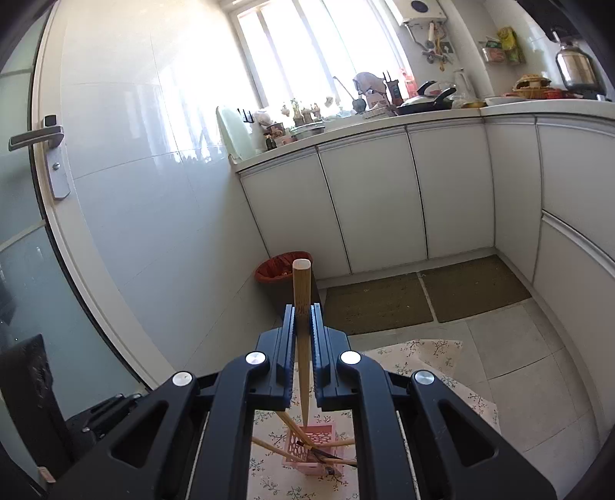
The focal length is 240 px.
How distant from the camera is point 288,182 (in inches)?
40.99

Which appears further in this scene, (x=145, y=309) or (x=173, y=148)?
(x=173, y=148)

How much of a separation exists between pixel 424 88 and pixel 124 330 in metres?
1.48

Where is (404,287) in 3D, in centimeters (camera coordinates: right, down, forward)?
(49.5, 16.0, 107.9)

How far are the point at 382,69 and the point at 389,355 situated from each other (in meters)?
1.65

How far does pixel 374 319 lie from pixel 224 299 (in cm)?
62.2

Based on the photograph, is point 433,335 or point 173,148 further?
point 433,335

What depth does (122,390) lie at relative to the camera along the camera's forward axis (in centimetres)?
29.8

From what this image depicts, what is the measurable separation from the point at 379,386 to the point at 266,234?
3.793ft

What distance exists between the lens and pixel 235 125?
1.08 meters

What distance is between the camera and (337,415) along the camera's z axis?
0.39 meters

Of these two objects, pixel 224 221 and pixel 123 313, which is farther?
pixel 224 221

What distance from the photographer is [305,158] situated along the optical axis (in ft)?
3.20

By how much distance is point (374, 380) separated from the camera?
0.206 ft

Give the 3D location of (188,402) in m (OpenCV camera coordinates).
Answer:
(-0.033, 0.043, 0.053)

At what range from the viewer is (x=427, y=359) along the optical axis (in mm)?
451

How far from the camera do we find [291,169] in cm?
100.9

